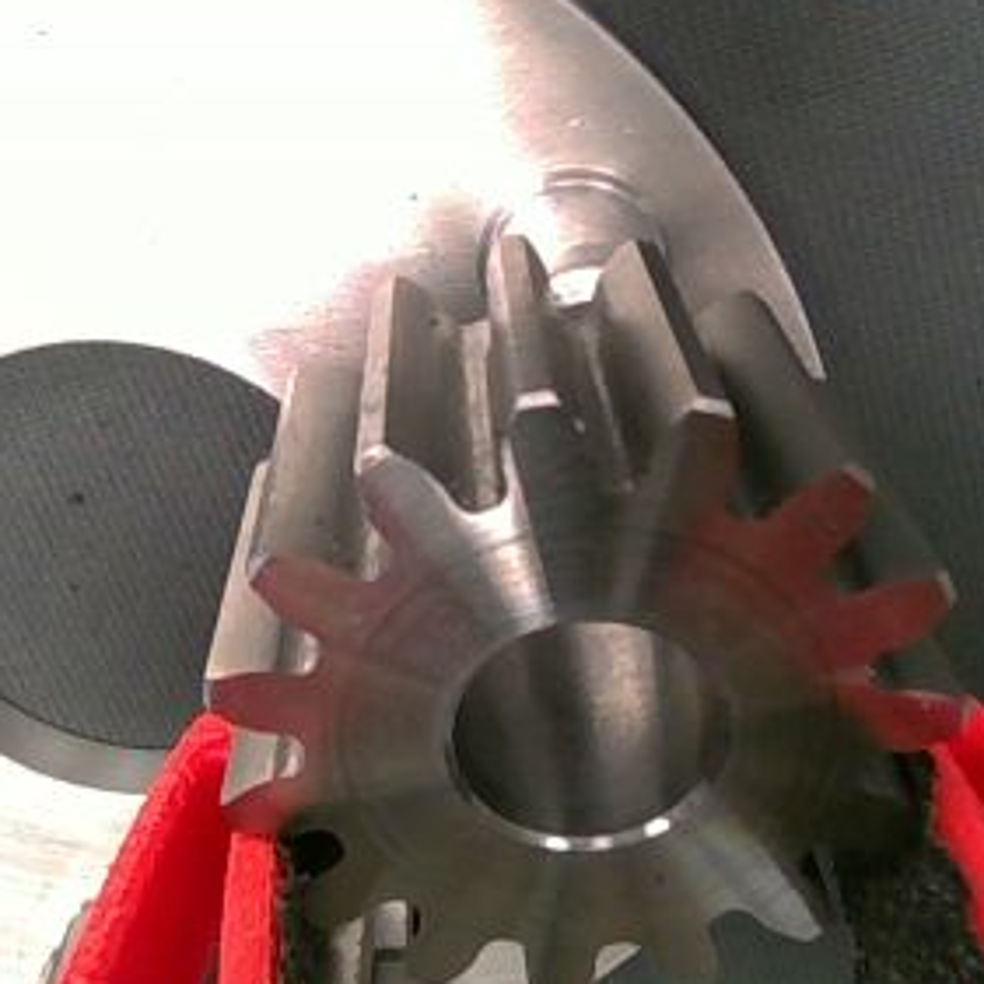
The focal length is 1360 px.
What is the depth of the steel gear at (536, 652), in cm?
7.6
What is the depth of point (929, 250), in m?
0.12
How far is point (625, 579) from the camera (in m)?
0.07
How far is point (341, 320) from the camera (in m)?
0.12
